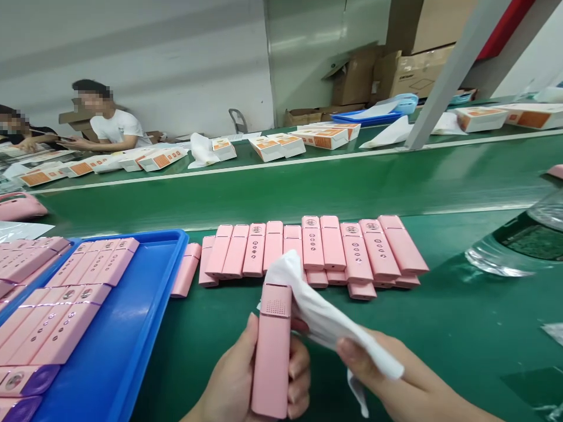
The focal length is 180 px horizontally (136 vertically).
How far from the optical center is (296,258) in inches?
8.77

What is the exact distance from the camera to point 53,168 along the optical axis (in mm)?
743

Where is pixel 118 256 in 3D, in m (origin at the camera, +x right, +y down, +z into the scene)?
(-0.303, 0.115, 0.291)

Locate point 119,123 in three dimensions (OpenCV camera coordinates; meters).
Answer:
(-1.283, -0.935, 1.248)

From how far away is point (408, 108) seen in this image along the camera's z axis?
111.4 centimetres

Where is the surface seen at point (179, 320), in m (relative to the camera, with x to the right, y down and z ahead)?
(-0.147, 0.212, 0.241)

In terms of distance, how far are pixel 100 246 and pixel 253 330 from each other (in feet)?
1.21

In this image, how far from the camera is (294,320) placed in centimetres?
19.3

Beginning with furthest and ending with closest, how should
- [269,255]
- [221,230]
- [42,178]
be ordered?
1. [42,178]
2. [221,230]
3. [269,255]

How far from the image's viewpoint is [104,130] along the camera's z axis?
127.1 cm

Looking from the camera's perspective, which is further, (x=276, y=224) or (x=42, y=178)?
(x=42, y=178)

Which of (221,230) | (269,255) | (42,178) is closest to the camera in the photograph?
(269,255)

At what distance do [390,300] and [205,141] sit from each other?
985 mm

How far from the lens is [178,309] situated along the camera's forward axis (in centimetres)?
25.4

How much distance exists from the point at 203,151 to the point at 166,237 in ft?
2.04

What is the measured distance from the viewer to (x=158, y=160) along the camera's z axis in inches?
28.55

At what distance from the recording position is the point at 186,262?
0.30 metres

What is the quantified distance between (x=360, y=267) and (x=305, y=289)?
0.408ft

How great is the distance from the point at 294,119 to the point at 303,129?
1975 mm

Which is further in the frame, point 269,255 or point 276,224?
point 276,224

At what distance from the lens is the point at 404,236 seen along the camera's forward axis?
1.033ft

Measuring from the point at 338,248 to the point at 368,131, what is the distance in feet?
3.23
